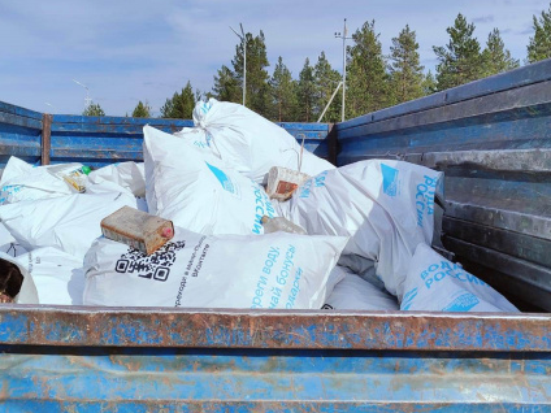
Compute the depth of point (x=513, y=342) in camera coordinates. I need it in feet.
5.6 feet
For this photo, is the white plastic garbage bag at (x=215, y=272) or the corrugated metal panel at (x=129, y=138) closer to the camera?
The white plastic garbage bag
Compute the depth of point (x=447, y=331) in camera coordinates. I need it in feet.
5.6 feet
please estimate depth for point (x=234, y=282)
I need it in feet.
6.8 feet
